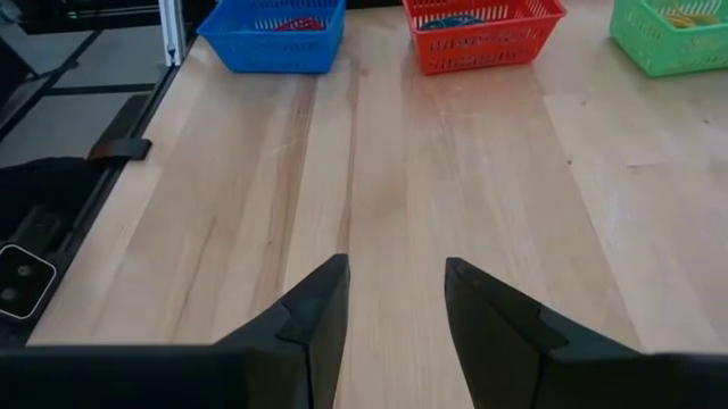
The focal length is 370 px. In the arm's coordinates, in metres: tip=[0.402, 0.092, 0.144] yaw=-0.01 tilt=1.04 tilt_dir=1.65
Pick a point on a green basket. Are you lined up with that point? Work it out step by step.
Green basket: pixel (671, 50)
Going straight down, the gripper lands at: (417, 387)
Offset right in the picture ≈ 0.261 m
Offset up in the picture ≈ 0.277 m
Picture right, in the arm's axes = (cos(yaw), sin(yaw)) = (cos(-0.01), sin(-0.01)) = (1.000, -0.010)
Picture up, in the arm's axes = (-sin(yaw), cos(yaw)) = (0.010, 1.000)
Move = offset right · picture right + offset up · picture up = 0.261 · (1.000, -0.010) + 0.277 · (0.010, 1.000) = (0.264, 0.274) m
Target = tip + move = (0.402, 0.092) + (0.264, 0.274) = (0.666, 0.366) m
Distance to move = √(0.264² + 0.274²) = 0.380 m
Lined up (within 0.02 m)? 0.380 ≥ 0.02, so no
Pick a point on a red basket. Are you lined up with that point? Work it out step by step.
Red basket: pixel (502, 41)
Going straight down, the gripper lands at: (417, 387)
Offset right in the picture ≈ 0.114 m
Offset up in the picture ≈ 0.313 m
Picture right, in the arm's axes = (cos(yaw), sin(yaw)) = (cos(-0.01), sin(-0.01)) = (1.000, -0.010)
Picture up, in the arm's axes = (-sin(yaw), cos(yaw)) = (0.010, 1.000)
Move = offset right · picture right + offset up · picture up = 0.114 · (1.000, -0.010) + 0.313 · (0.010, 1.000) = (0.117, 0.312) m
Target = tip + move = (0.402, 0.092) + (0.117, 0.312) = (0.519, 0.404) m
Distance to move = √(0.117² + 0.312²) = 0.333 m
Lined up (within 0.02 m)? 0.333 ≥ 0.02, so no
